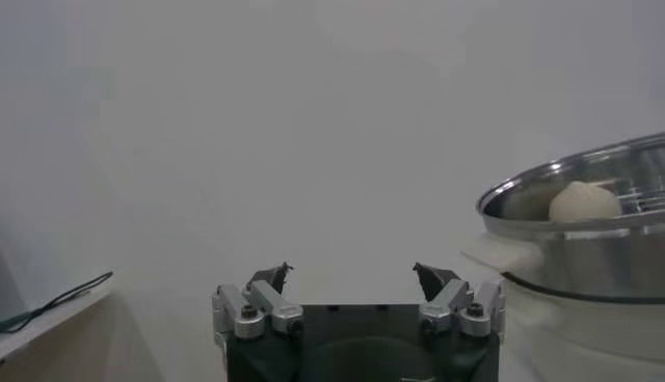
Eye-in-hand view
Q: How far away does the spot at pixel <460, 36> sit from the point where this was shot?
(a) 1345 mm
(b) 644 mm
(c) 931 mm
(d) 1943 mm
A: b
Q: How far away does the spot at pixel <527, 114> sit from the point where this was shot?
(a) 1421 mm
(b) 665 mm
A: b
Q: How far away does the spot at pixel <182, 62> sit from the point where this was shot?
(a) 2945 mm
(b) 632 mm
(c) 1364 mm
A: b
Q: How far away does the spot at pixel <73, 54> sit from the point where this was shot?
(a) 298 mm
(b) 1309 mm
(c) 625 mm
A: c
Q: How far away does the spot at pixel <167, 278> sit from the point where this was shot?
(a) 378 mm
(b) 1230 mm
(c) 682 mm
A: c
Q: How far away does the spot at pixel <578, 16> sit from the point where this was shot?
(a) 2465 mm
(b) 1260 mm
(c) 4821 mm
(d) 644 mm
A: d
